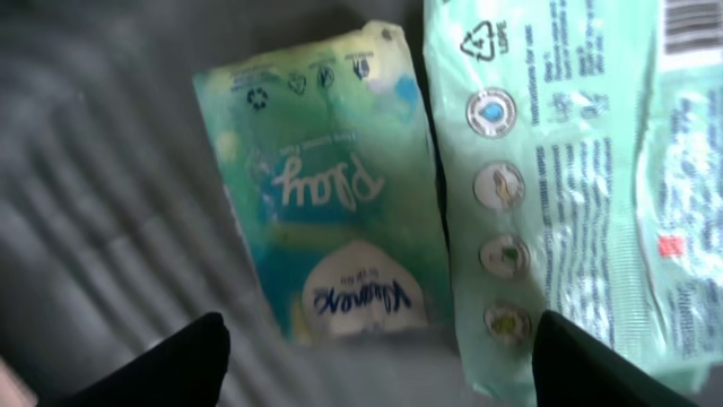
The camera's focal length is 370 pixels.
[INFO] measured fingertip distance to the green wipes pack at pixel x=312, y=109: 5.8 cm
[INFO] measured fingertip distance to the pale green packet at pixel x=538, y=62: 8.0 cm
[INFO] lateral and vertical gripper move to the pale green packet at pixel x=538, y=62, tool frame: right: 4.2 cm, up: 6.4 cm
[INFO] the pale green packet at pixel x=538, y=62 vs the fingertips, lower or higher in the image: higher
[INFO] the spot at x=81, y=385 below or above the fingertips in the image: below
